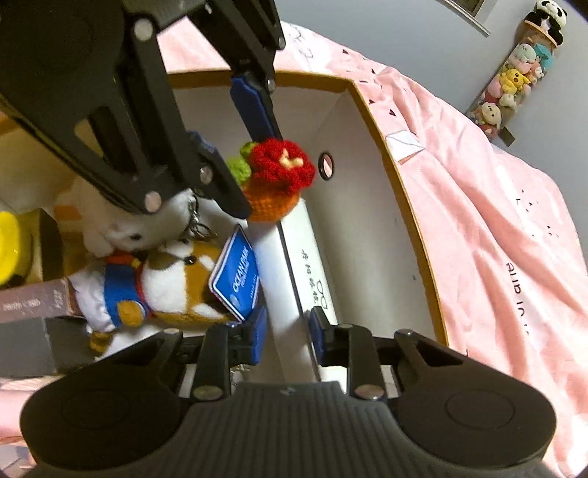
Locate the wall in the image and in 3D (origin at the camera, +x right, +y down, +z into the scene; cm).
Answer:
[470, 66], at (113.6, -114.0, 115.2)

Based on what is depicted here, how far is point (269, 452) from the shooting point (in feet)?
0.121

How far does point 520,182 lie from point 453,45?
116.2cm

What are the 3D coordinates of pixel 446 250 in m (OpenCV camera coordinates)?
(0.196, 0.002, 0.304)

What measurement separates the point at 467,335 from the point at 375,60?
4.692ft

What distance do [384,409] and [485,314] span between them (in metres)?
0.348

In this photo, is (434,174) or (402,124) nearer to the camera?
(434,174)

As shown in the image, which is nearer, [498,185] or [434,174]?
[434,174]

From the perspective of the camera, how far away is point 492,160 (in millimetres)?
430

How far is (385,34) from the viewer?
1004mm

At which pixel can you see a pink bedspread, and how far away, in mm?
(496, 221), 351 mm

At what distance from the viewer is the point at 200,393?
0.056 m

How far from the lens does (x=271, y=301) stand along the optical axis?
0.467ft

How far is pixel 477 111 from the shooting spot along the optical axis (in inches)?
54.59

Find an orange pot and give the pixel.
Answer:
[281,177]

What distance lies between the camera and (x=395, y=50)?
43.30 inches

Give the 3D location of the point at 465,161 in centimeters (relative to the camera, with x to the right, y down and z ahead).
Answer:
(31.2, -15.3, 39.8)

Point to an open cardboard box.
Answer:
(371, 191)

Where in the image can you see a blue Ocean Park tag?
(237, 279)

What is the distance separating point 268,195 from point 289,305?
2.30 inches

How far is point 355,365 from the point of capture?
0.237ft

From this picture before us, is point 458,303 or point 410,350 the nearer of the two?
point 410,350
